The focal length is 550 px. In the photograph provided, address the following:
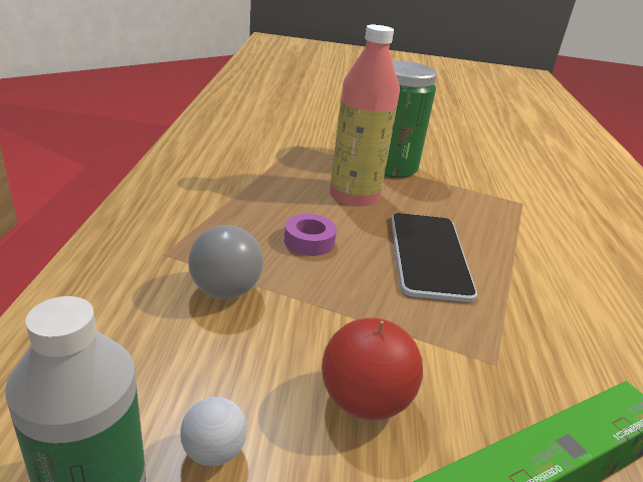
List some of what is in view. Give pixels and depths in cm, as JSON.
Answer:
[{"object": "ball", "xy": [213, 431], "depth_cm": 34.1}, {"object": "bottle", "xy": [366, 123], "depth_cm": 62.7}]

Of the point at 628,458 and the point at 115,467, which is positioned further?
the point at 628,458

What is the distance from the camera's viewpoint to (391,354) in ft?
1.23

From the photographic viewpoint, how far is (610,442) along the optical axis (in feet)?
1.18

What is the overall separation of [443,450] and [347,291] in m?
0.19

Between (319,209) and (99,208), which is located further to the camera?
(319,209)

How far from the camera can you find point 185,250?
1.859 ft

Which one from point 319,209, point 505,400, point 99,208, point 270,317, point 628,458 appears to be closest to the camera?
point 628,458

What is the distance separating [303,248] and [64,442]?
335 mm

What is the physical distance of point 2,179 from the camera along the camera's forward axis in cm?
159.4

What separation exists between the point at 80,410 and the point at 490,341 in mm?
352

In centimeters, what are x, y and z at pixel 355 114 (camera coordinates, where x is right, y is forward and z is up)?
(3.8, 62.6, 14.3)

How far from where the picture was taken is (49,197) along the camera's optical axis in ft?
6.09

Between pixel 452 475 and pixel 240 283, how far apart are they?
235mm

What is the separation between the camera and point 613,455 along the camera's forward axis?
0.36 m

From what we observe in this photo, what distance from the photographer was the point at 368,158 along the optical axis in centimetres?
65.0

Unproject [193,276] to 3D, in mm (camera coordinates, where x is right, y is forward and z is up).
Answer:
(-112, 483, -31)

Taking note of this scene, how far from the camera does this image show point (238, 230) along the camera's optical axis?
0.49 m
